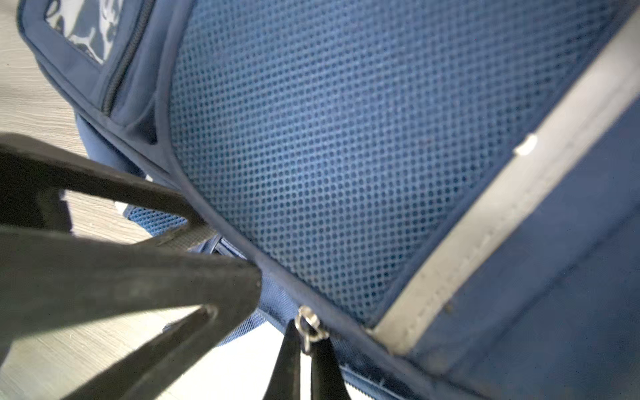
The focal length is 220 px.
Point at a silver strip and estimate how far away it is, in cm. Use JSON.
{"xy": [498, 215], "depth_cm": 5.7}
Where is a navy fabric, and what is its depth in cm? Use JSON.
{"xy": [345, 113], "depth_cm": 6.6}
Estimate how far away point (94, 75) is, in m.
0.113
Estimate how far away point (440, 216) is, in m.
0.060
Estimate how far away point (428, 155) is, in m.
0.060
